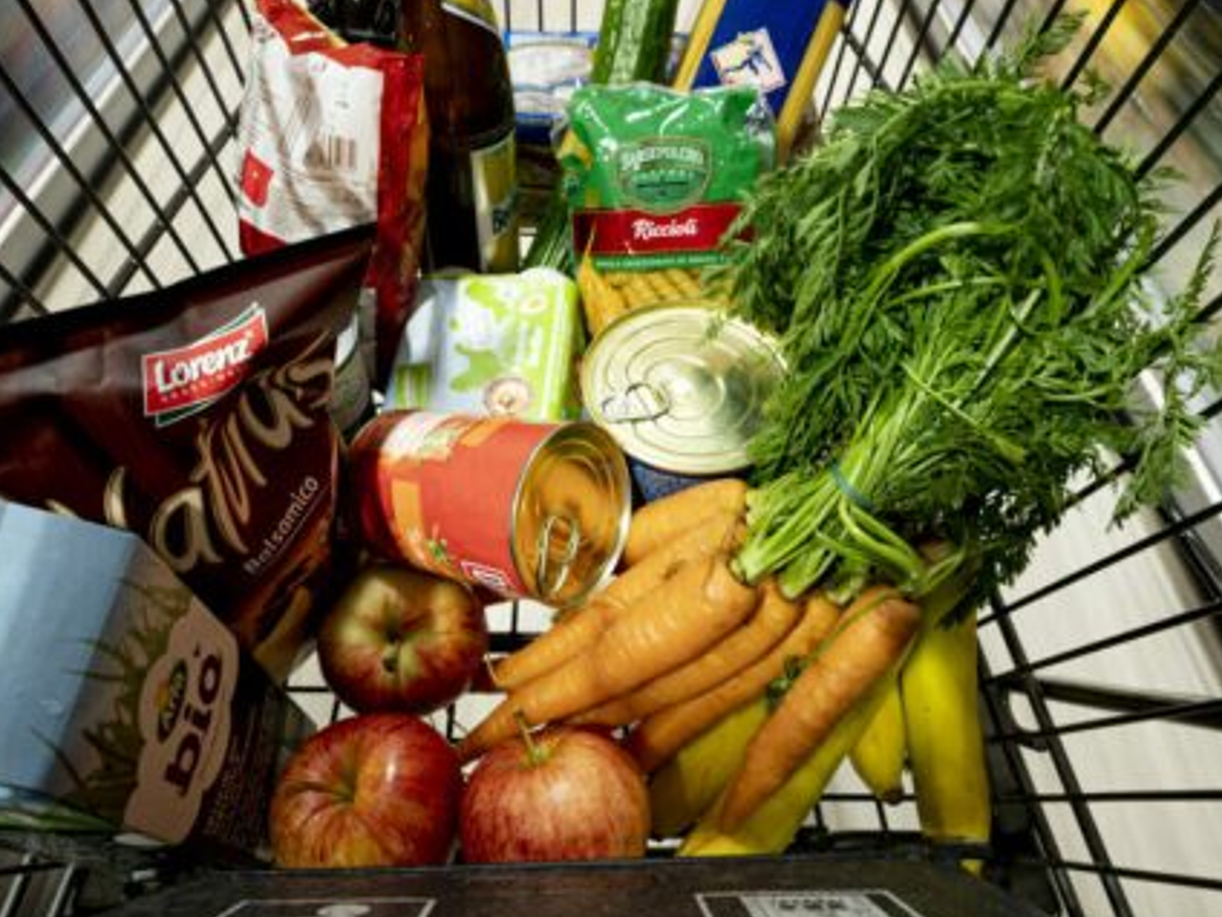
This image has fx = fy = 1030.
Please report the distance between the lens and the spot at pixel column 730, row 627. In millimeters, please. 449 mm.
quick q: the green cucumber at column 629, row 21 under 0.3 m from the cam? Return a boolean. False
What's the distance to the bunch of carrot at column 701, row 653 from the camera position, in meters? 0.459 m.
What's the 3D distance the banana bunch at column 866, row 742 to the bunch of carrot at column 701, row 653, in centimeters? 8.8 cm.
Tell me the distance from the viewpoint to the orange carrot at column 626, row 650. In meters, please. 0.460 m.
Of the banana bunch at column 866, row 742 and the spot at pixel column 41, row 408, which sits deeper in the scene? The banana bunch at column 866, row 742.
